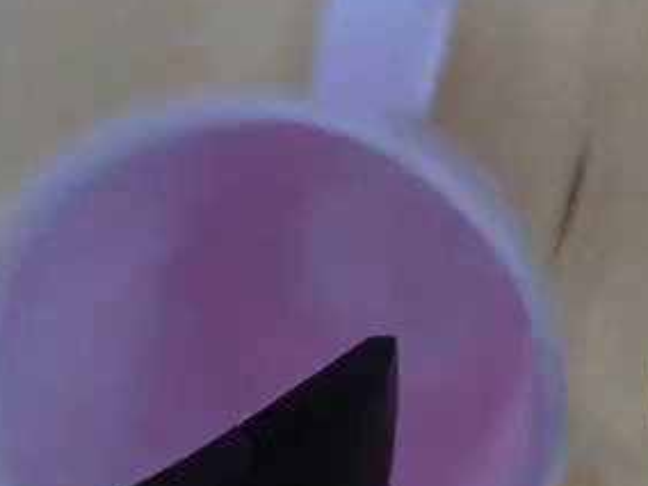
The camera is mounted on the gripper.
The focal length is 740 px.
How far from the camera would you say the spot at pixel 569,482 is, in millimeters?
201

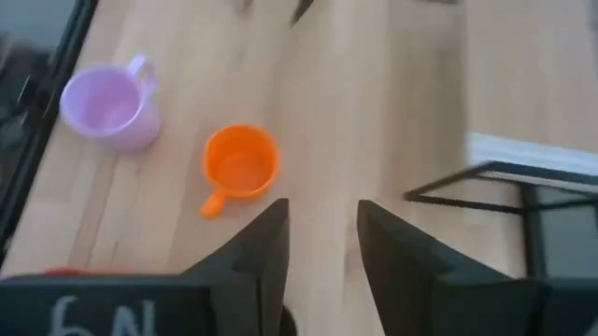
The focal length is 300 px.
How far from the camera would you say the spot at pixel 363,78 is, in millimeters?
498

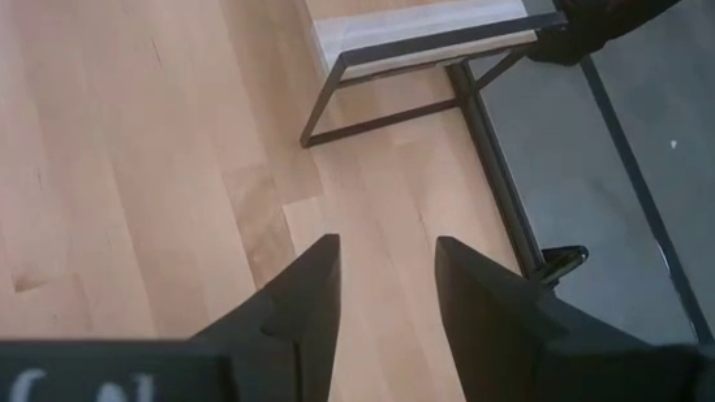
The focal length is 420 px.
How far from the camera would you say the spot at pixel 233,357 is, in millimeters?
34

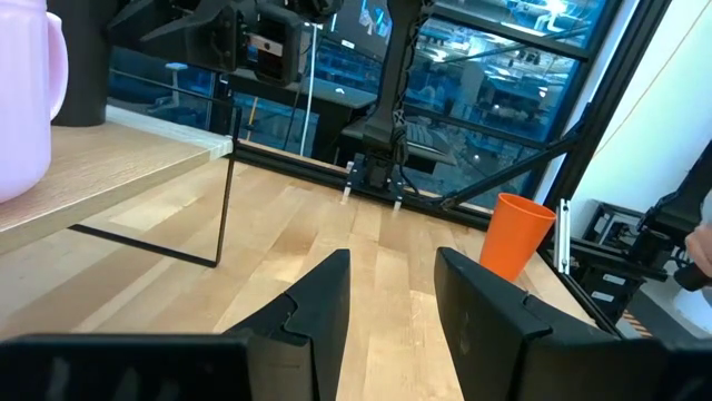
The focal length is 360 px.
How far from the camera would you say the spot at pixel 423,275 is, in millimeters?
529

